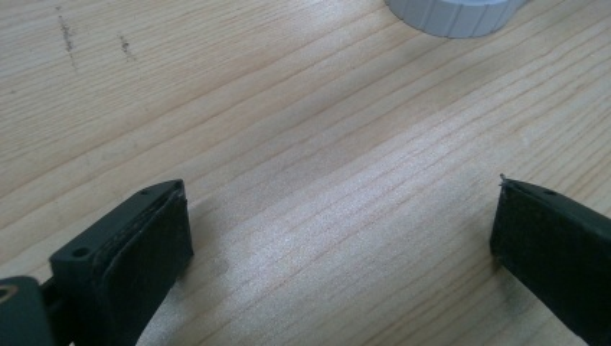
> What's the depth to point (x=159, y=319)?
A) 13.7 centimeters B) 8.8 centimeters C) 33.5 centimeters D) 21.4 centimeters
B
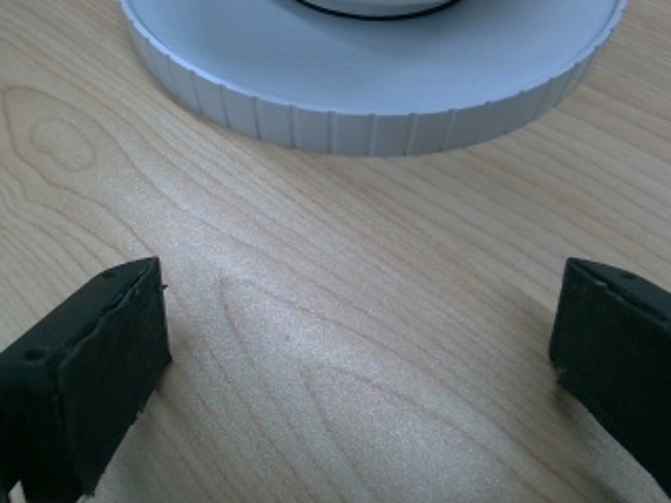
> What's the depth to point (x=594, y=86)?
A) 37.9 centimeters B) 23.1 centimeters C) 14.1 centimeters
C
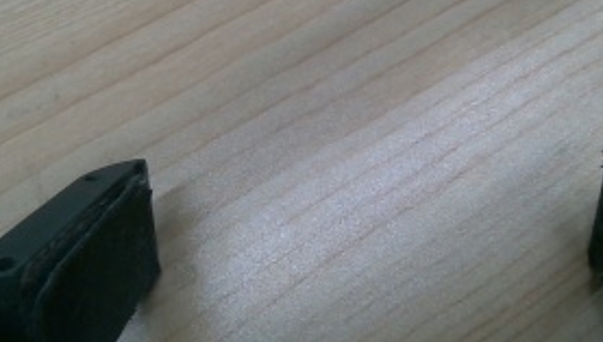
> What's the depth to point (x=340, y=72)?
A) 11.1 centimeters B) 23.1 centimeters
A
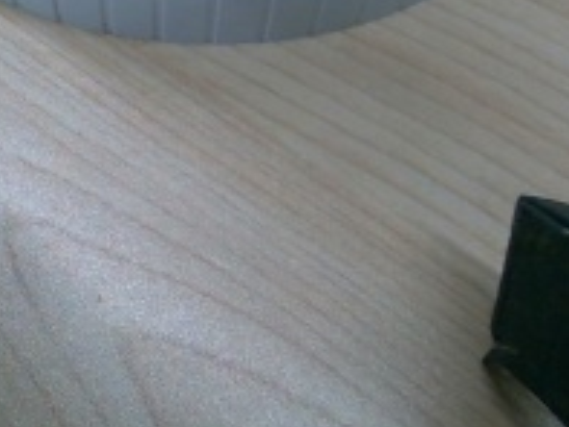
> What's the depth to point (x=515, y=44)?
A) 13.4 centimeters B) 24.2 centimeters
A
